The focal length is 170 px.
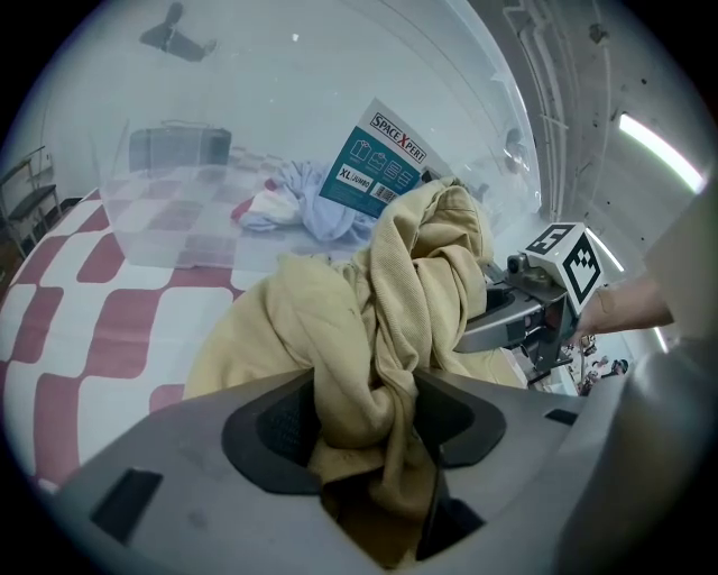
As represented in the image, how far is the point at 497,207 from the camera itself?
39.32 inches

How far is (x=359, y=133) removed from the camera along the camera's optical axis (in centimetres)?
10.4

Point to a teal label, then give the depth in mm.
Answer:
(376,170), 135 mm

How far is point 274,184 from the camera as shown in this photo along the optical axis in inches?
8.91

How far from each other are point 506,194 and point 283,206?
4.844 ft

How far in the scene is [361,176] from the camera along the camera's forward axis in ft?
0.45

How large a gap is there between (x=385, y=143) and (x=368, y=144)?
0.048 ft

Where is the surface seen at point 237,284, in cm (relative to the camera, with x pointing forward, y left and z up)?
(15.9, 13.3, 0.2)

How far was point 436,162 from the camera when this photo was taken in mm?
138

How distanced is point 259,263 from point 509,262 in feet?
1.04

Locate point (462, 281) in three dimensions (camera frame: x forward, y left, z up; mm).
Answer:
(133, -87, 4)

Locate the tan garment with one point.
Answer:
[415, 271]

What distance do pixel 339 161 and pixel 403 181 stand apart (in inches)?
2.64

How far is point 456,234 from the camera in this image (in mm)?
140

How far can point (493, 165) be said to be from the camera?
2.909 feet

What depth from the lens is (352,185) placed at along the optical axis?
0.468ft
